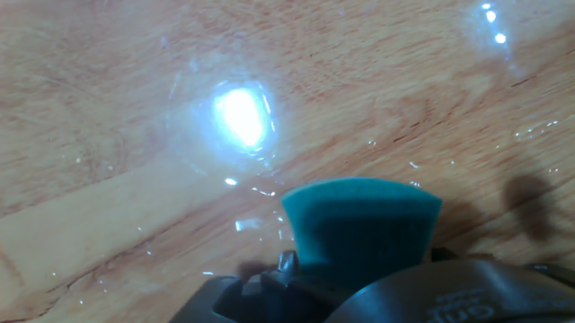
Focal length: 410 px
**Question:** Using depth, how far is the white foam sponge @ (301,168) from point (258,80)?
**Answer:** no white foam sponge in this image

**Question:** Estimate depth: the sponge.
**Answer:** 21.0 cm

